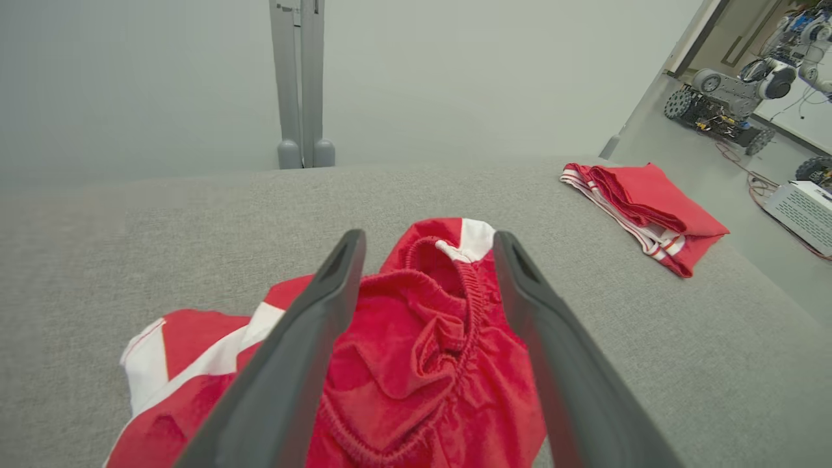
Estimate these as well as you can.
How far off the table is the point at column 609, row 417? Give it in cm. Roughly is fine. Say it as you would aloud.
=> sixteen centimetres
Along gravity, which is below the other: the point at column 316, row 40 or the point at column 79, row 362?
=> the point at column 79, row 362
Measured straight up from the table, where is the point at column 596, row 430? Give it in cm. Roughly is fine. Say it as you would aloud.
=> sixteen centimetres
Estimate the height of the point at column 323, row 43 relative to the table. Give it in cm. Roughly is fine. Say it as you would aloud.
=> five centimetres
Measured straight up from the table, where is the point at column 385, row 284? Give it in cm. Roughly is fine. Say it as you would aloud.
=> seven centimetres
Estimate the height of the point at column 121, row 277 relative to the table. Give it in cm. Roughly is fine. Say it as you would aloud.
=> zero centimetres
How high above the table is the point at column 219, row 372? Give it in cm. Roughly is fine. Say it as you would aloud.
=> three centimetres
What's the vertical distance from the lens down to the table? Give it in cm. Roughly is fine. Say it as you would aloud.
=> twenty-two centimetres
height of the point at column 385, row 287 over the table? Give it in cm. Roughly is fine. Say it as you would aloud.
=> seven centimetres
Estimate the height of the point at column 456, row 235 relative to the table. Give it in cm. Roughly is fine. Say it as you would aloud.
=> seven centimetres
